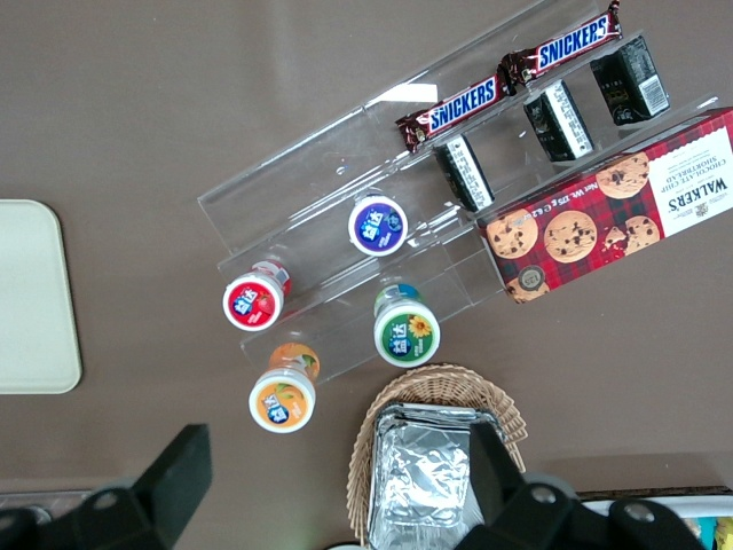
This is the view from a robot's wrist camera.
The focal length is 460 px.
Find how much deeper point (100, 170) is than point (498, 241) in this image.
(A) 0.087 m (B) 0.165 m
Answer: (B)
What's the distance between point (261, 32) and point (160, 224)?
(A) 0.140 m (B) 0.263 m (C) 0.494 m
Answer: (B)
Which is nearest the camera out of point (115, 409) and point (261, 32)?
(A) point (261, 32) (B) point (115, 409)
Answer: (A)
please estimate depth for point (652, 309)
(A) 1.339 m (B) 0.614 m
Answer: (B)
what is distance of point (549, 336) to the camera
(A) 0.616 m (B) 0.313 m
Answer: (A)
